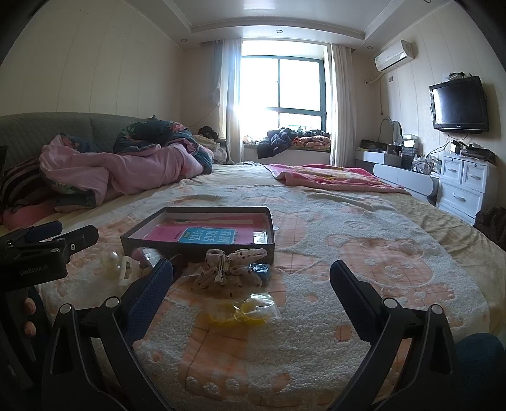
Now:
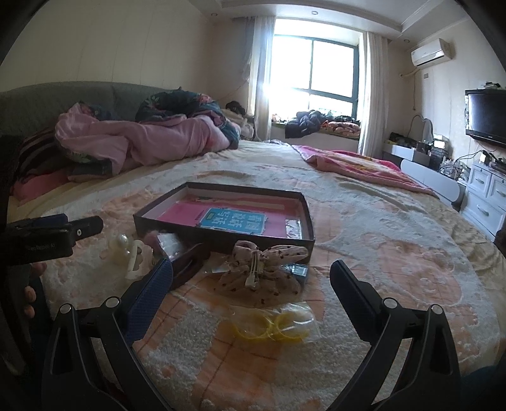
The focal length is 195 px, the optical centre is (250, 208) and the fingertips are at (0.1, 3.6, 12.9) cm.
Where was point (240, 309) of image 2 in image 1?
[212, 300]
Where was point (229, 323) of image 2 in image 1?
[205, 313]
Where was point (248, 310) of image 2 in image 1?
[219, 301]
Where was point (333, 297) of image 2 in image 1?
[294, 288]
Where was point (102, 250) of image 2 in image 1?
[96, 268]
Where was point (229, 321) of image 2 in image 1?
[204, 312]
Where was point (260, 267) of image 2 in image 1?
[225, 266]
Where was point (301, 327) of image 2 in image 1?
[263, 311]
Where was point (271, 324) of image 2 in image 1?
[237, 310]
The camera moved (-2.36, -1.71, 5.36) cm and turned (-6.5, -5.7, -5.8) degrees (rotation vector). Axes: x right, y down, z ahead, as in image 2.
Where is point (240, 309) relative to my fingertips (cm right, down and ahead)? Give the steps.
In image 1: (212, 300)
Lens distortion: noticeable, but triangulation still works here
With the camera's turn undone = (212, 300) rotated by (6.5, 5.7, 5.8) degrees = (226, 270)
Shift in y = 270 - 309 = -39 px
Pixels from centre = 270 - 208 = 62 px
Depth = (focal length × move down - pixels from centre × move ahead) / shift = (195 × (-1.71) - 62 × 5.36) / (-39) = (-333.45 - 332.32) / (-39) = -665.77 / (-39) = 17.1 cm
Right of the camera ≈ -1.0 cm
Down from the camera ≈ 9.9 cm
Offset = (right, down, depth) - fingertips = (-1.0, 9.9, 17.1) - (0.1, 3.6, 12.9) = (-1.1, 6.3, 4.2) cm
Would the fingertips close on that exact spot? no
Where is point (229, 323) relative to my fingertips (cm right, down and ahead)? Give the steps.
In image 1: (205, 313)
Lens distortion: noticeable, but triangulation still works here
With the camera's turn undone = (205, 313) rotated by (6.5, 5.7, 5.8) degrees = (218, 281)
Shift in y = 281 - 323 = -42 px
Pixels from centre = 281 - 208 = 73 px
Depth = (focal length × move down - pixels from centre × move ahead) / shift = (195 × (-1.71) - 73 × 5.36) / (-42) = (-333.45 - 391.28) / (-42) = -724.73 / (-42) = 17.3 cm
Right of the camera ≈ -2.2 cm
Down from the camera ≈ 11.9 cm
Offset = (right, down, depth) - fingertips = (-2.2, 11.9, 17.3) - (0.1, 3.6, 12.9) = (-2.3, 8.3, 4.4) cm
Would the fingertips close on that exact spot? no
